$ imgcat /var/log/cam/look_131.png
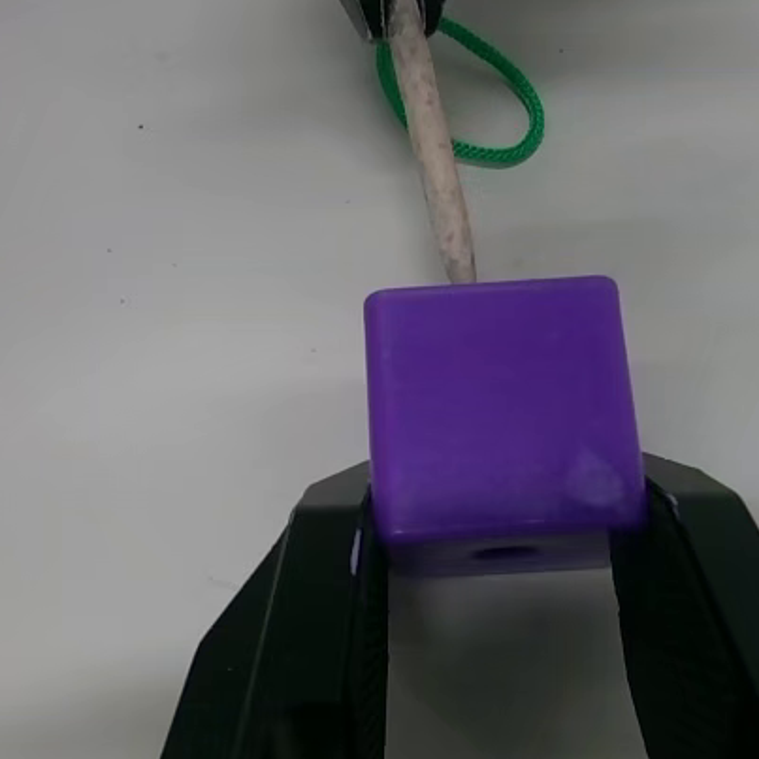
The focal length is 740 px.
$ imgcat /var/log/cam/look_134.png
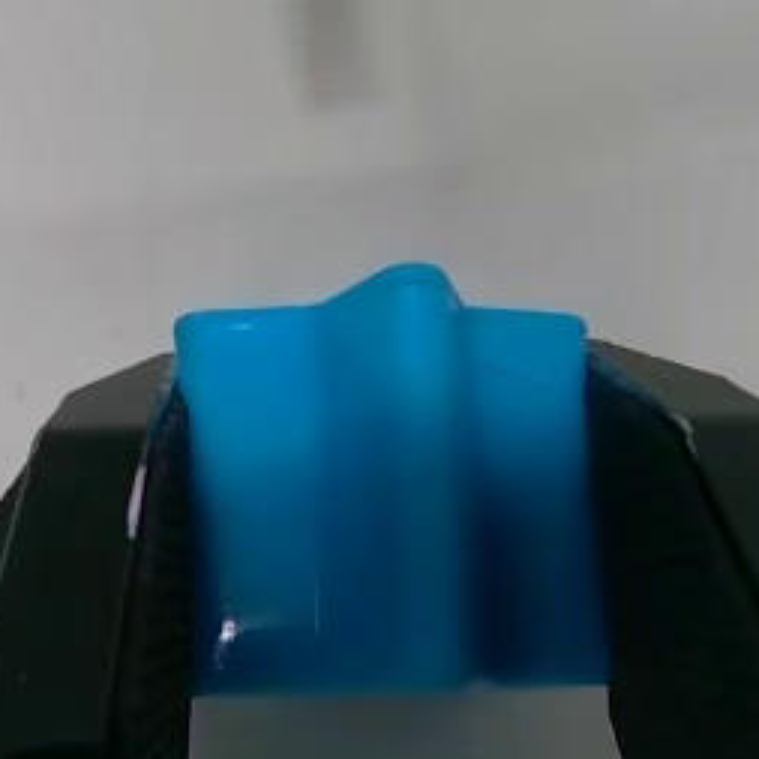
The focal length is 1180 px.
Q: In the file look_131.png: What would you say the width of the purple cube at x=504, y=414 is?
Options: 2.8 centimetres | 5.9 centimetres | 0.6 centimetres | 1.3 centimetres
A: 2.8 centimetres
